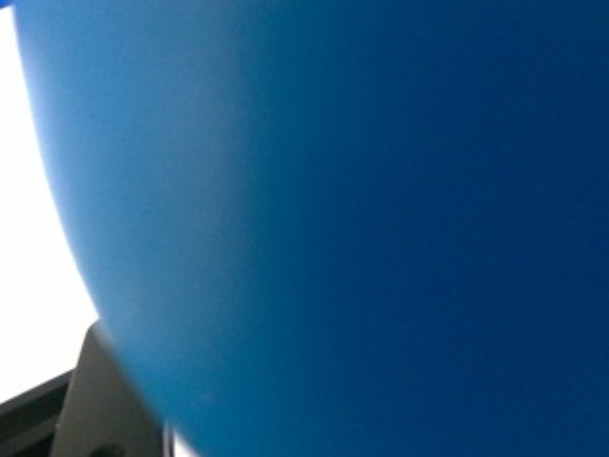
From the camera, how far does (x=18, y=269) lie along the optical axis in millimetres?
191

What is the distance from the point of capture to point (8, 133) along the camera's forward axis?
247mm

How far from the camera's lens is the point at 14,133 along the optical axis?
24.7cm

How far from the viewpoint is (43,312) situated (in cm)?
17.8

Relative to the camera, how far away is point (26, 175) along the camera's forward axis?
0.742 ft

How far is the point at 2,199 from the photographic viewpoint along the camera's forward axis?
216 mm

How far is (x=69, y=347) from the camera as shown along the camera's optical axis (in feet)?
0.553

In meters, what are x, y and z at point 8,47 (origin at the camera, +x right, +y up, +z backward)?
(-0.219, 0.134, -0.306)

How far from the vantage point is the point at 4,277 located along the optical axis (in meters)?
0.188

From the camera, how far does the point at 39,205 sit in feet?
0.700
